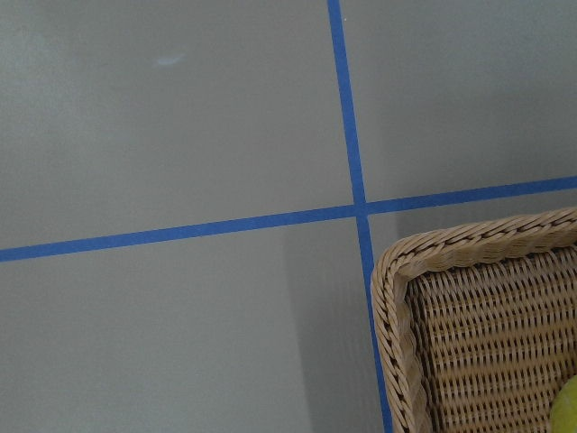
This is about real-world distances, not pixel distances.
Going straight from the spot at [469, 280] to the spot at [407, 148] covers 118mm.
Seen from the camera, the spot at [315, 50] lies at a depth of 353mm.
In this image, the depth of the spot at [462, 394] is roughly 328mm.
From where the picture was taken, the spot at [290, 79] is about 352mm away.
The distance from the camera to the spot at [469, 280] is 334mm.
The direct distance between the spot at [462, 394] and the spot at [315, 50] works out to 303mm.
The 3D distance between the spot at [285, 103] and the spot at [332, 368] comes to 224mm.
